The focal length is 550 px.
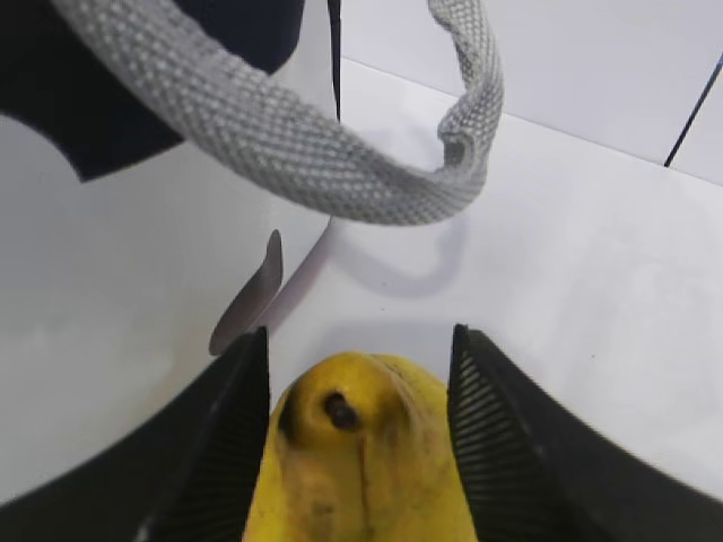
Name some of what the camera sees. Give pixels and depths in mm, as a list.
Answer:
- pear [362,451]: 119 mm

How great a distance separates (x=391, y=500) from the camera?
0.125m

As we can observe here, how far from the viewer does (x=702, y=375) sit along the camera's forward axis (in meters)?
0.243

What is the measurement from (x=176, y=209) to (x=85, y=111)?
0.134 ft

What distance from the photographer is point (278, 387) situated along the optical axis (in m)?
0.220

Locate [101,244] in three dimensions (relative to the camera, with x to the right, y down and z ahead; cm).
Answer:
(-5.9, -0.1, 12.6)

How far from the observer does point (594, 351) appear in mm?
248

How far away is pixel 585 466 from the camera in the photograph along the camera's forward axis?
0.233 feet

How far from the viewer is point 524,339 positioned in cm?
25.0

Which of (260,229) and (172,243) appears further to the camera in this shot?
(260,229)

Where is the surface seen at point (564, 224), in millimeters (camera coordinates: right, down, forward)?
(116, -15, 323)

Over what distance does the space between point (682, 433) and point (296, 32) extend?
8.14 inches

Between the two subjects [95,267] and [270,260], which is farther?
[270,260]

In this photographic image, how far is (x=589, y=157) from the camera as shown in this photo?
0.387 m

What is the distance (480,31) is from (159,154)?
8.3 centimetres

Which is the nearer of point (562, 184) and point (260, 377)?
point (260, 377)

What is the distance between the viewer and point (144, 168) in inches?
4.89

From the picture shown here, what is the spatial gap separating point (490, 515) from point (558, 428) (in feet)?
0.079
